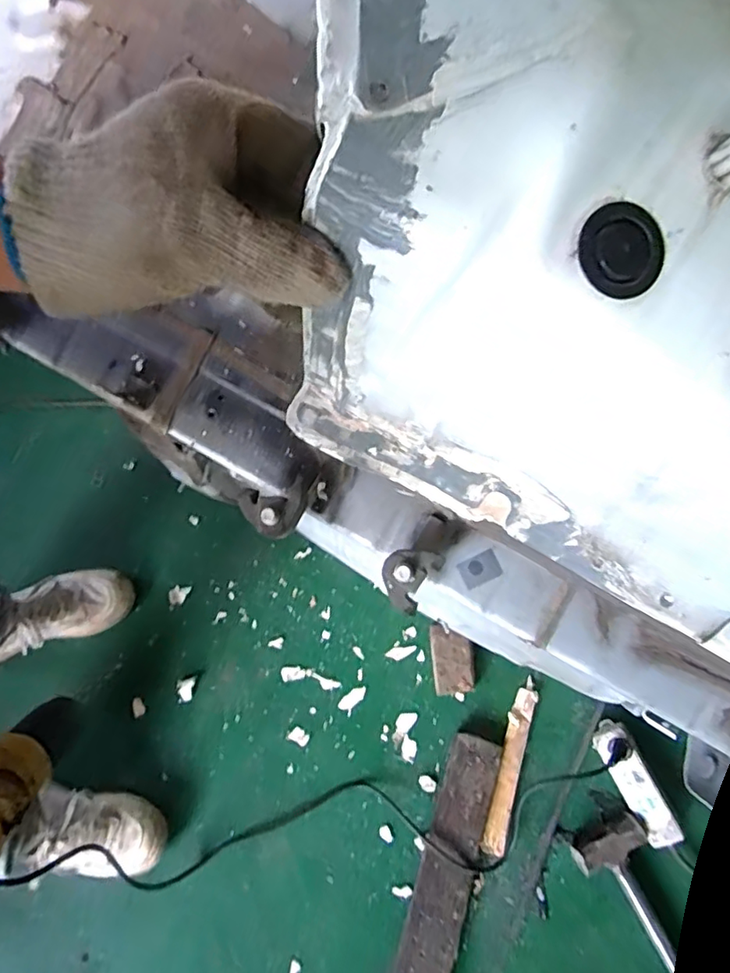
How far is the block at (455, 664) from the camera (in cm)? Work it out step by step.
Edge pixels: (439, 625), (446, 696)
True size ≈ 11.8 cm
Apparent size = √((446 - 439)² + (696 - 625)²) = 71 px
Focal length ≈ 580 px
Depth = focal length · true size / apparent size = 580 · 11.8 / 71 = 96.4 cm
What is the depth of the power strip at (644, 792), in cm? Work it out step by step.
Edge pixels: (599, 721), (672, 847)
True size ≈ 22.4 cm
Apparent size = √((672 - 599)² + (847 - 721)²) = 146 px
Depth = focal length · true size / apparent size = 580 · 22.4 / 146 = 89.0 cm
